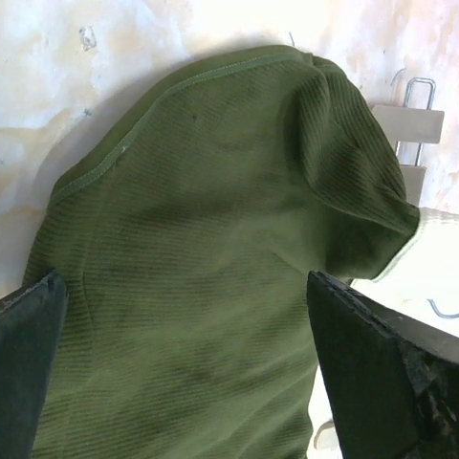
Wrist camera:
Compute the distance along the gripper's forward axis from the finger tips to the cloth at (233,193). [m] ~0.055 metres
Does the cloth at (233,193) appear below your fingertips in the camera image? no
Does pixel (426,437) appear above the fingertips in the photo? no
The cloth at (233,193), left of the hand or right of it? right
